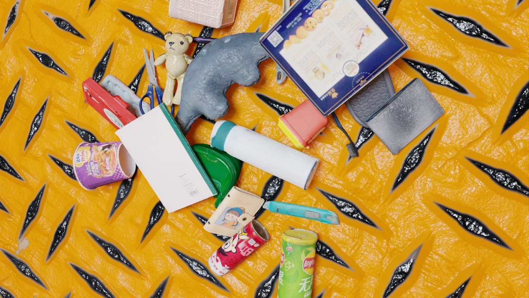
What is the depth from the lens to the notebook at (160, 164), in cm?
77.8
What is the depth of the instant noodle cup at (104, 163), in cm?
84.7
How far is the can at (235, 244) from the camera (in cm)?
79.4
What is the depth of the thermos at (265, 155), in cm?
76.5
